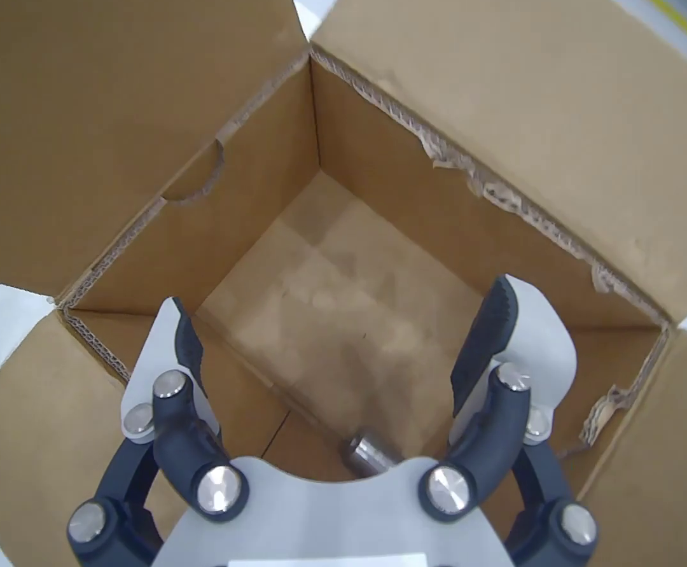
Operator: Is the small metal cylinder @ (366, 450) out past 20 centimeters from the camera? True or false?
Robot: true
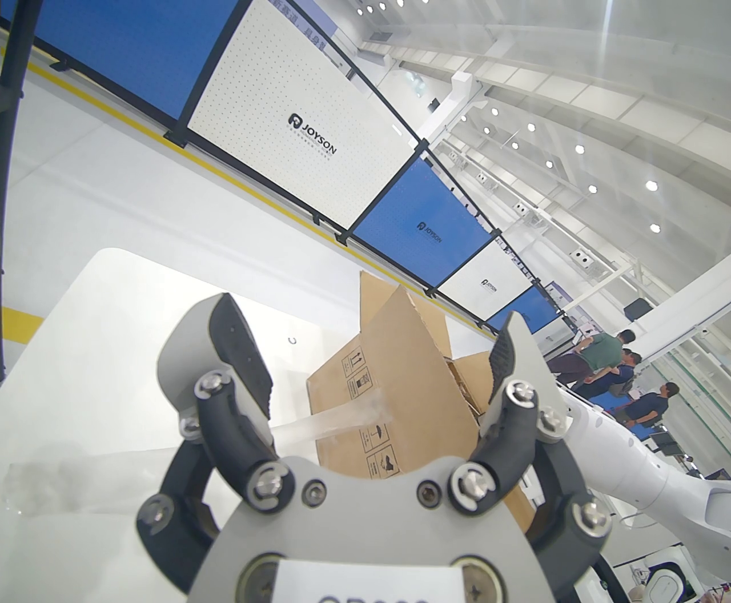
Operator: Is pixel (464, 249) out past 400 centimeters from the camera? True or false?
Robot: false
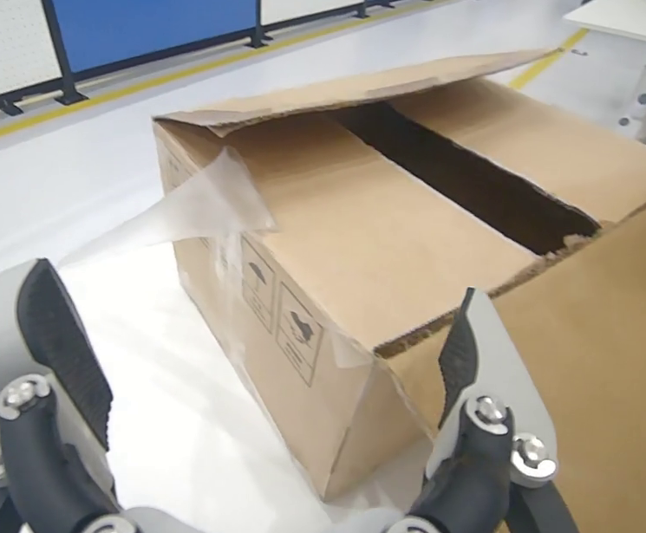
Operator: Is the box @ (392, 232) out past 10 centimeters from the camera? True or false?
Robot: true
